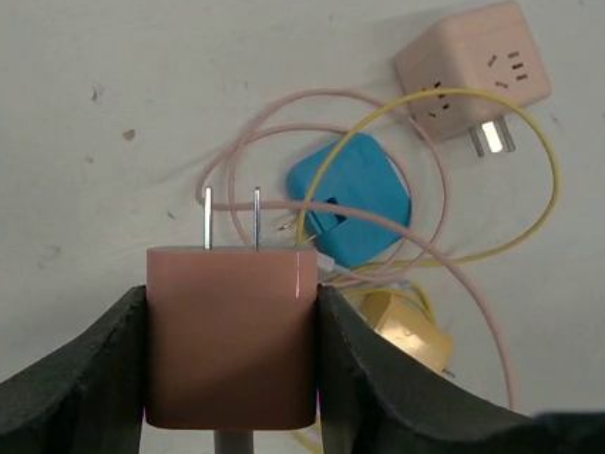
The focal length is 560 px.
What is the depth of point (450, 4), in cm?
35.3
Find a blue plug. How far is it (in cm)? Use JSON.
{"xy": [362, 180], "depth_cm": 30.2}
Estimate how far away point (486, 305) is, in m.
0.330
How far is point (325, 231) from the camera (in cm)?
29.5
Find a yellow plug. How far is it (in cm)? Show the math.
Location: (390, 315)
Endpoints: (366, 299), (447, 359)
Size in pixels = sqrt((447 - 366)**2 + (359 - 299)**2) = 101 px
True size ~ 4.9 cm
Distance from the camera = focal length * true size / size in pixels = 560 * 4.9 / 101 = 27.2 cm
